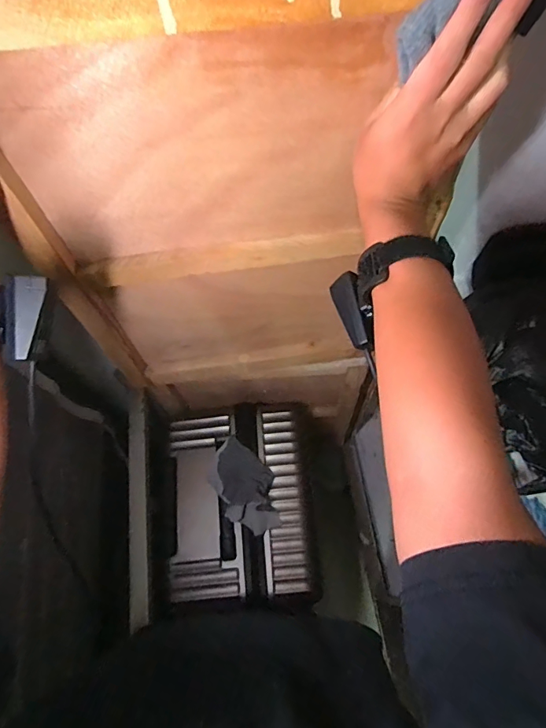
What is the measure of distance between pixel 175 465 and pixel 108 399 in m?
0.213

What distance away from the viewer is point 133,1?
0.265m

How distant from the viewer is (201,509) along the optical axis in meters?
0.802

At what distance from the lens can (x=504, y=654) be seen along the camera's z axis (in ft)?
0.630

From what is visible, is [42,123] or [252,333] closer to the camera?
[42,123]

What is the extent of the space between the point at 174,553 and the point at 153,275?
1.714 ft

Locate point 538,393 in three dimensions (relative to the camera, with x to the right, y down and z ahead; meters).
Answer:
(0.333, 0.037, 0.549)

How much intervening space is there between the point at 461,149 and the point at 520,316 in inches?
12.58

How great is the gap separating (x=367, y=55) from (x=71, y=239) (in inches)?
12.73

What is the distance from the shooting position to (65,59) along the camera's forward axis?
12.12 inches

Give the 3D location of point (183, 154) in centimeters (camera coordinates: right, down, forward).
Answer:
(-7.9, -18.6, 39.0)

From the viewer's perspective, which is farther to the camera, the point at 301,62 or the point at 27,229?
the point at 27,229

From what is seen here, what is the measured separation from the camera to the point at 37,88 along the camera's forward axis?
0.323 metres

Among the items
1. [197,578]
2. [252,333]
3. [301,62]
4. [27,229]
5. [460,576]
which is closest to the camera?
[460,576]

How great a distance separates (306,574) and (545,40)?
0.785 m

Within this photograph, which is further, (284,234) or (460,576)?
(284,234)

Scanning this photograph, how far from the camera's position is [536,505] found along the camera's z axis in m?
0.554

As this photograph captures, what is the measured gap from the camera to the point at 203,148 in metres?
0.386

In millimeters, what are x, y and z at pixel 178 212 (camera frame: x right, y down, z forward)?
(-96, -154, 447)

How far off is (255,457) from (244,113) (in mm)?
620

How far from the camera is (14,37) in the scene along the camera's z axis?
0.900ft

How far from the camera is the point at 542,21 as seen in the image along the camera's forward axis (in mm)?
394

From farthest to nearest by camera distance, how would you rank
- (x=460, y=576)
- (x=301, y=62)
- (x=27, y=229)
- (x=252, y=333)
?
1. (x=252, y=333)
2. (x=27, y=229)
3. (x=301, y=62)
4. (x=460, y=576)
